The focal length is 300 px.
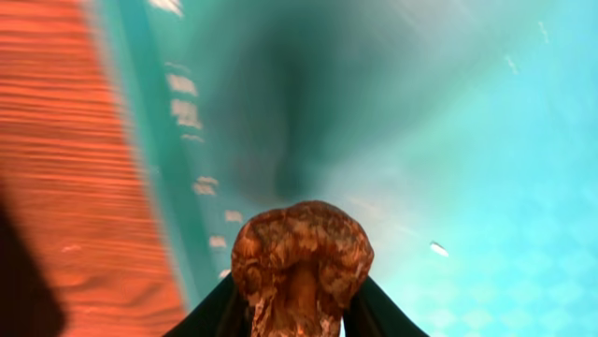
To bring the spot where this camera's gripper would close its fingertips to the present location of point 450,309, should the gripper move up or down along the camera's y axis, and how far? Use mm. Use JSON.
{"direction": "down", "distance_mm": 34}

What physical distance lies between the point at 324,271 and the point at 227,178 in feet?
0.230

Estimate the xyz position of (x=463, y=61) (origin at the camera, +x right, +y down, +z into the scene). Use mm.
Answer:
(55, -36, 100)

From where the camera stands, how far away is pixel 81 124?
0.128 meters

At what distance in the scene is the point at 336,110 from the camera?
0.112m

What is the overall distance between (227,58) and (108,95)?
5.4cm

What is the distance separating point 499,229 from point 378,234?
49 mm

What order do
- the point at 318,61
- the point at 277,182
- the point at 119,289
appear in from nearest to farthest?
the point at 318,61, the point at 277,182, the point at 119,289

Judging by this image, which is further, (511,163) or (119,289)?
(119,289)

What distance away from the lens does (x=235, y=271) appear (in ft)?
0.247

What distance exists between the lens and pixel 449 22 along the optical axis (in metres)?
0.096

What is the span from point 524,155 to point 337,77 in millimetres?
75

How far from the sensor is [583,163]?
0.362 feet

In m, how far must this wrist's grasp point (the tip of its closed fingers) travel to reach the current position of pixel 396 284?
0.069

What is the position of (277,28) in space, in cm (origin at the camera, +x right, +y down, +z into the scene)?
(-0.8, -4.8, 10.3)

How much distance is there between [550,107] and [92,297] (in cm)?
23.8

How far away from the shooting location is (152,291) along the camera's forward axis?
16.6 centimetres

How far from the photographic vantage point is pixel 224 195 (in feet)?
0.438

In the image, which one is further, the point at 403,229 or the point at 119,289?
the point at 119,289

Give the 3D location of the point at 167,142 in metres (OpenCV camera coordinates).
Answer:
(-0.055, -0.011, 0.126)

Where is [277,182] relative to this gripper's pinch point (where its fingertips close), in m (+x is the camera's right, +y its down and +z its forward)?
(-0.009, -0.028, 0.032)

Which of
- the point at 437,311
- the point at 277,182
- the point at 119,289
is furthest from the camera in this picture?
the point at 119,289

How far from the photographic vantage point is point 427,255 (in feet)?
0.441

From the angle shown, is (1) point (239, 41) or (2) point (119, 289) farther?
(2) point (119, 289)

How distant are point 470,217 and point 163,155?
131 millimetres

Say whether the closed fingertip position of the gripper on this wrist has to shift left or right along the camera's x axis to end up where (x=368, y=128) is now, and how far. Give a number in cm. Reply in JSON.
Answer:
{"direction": "right", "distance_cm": 2.6}

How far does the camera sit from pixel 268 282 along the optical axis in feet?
0.242
